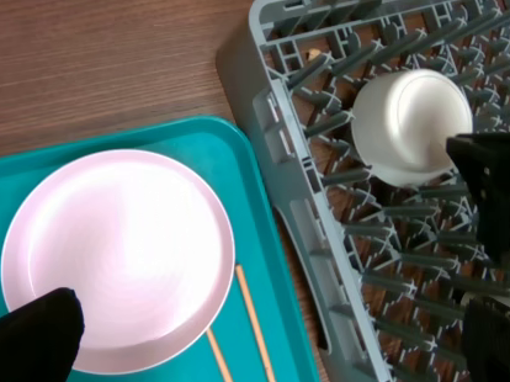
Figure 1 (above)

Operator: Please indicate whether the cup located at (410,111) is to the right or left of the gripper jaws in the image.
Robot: Right
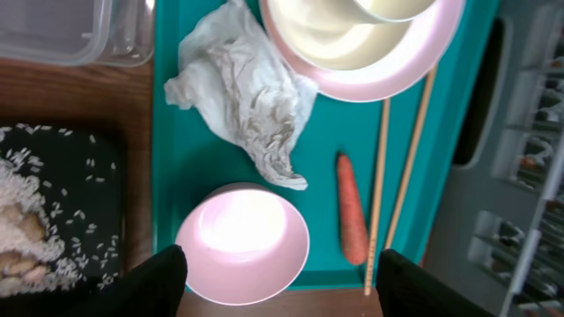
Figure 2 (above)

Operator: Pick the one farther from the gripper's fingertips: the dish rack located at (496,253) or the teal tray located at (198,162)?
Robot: The dish rack
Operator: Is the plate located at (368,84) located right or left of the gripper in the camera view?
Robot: Right
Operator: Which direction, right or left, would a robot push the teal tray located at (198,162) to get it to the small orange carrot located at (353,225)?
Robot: Right
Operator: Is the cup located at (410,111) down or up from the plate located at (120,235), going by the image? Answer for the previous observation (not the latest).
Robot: Up
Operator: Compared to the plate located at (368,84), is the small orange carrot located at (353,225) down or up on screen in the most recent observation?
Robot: Down
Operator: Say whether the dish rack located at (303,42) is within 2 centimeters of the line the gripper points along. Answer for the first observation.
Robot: No
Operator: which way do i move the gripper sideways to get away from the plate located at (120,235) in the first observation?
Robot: Right
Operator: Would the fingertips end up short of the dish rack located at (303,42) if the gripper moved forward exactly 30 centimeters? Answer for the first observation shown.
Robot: Yes
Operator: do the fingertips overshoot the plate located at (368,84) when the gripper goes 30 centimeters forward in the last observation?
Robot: Yes
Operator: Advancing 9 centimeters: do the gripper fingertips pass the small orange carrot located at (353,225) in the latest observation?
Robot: No
